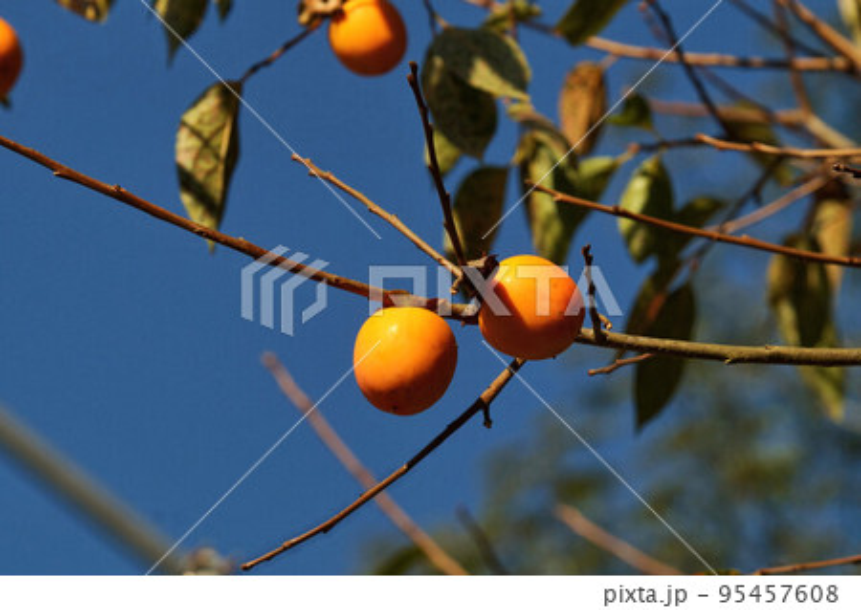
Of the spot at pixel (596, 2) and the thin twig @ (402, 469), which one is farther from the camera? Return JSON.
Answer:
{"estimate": "spot at pixel (596, 2)"}
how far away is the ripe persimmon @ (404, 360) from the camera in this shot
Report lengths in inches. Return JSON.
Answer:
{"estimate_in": 34.5}
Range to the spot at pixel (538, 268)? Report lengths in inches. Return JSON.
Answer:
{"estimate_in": 34.1}
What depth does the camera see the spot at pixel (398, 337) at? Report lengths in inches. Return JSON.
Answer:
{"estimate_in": 34.4}
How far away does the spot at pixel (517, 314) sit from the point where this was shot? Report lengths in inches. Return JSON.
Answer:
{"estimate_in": 33.8}
